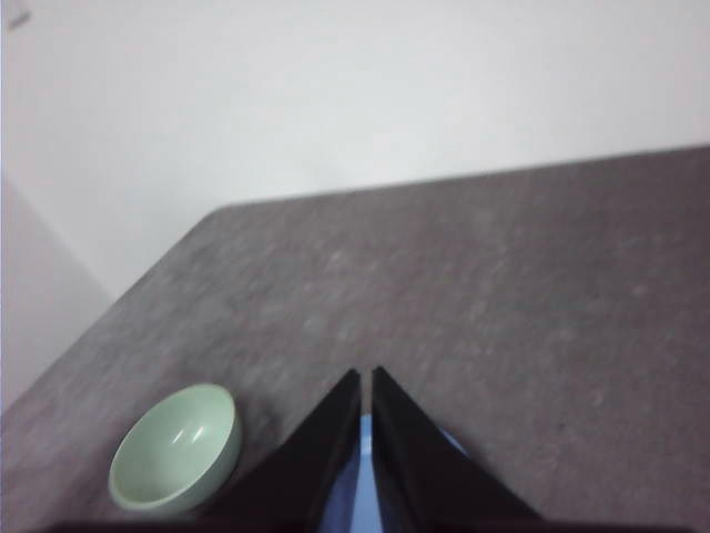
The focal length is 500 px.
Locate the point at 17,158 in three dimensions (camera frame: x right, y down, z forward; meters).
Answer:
(-0.873, -0.269, 1.262)

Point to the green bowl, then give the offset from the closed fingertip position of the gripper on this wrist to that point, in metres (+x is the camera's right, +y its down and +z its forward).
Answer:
(175, 446), offset (-0.210, 0.173, 0.435)

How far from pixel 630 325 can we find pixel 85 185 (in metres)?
1.210

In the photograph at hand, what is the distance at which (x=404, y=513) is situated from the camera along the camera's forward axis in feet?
0.265

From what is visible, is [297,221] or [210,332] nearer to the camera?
[210,332]

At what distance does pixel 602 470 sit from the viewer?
0.381 meters

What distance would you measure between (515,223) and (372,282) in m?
0.205

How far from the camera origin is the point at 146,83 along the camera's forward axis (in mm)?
937

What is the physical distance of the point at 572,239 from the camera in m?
0.597

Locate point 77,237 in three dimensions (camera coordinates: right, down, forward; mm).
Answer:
(-790, -77, 1385)

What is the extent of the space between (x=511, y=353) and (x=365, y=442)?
168 mm

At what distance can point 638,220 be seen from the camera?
1.909 feet

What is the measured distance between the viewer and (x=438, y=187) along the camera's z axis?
81.6cm

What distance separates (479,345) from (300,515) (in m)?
0.472

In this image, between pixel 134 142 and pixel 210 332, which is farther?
pixel 134 142

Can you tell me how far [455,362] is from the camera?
51.3 cm

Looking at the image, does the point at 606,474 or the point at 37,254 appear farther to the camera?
the point at 37,254

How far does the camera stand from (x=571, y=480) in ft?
1.256
